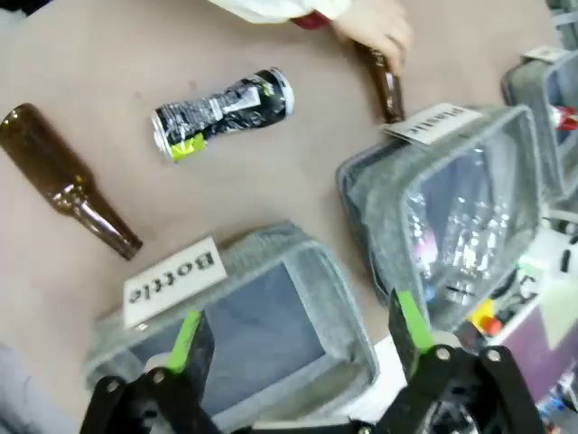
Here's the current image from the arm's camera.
[request] Give me the direct distance from the point at (498, 334) to the point at (369, 98). Report lengths in cm.
[reply] 72.8cm
[request] Between the point at (275, 65) and the point at (60, 70), how far is it (cm)?
[reply] 24.2cm
[request] How much more depth does the point at (498, 334) have than the point at (76, 318) (cm)?
[reply] 40.0cm
[request] ok so the point at (275, 65) and the point at (357, 31), which one is further away from the camera in this shot
[reply] The point at (275, 65)
